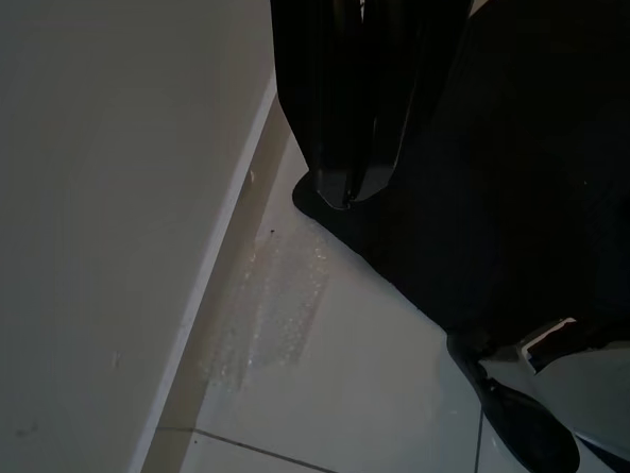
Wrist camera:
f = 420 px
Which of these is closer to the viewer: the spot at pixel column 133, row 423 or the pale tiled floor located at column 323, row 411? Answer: The spot at pixel column 133, row 423.
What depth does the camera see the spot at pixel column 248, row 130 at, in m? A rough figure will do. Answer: 0.63m.
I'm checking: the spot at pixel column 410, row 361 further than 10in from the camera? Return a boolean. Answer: True
